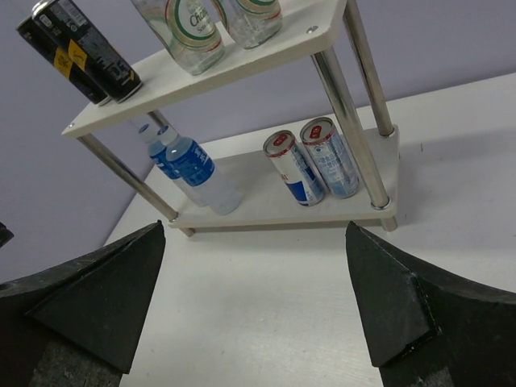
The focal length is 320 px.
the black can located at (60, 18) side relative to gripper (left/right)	left
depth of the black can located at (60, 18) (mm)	401
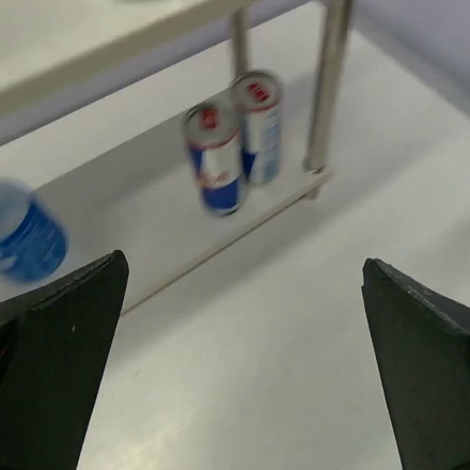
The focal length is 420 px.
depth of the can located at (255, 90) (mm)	408
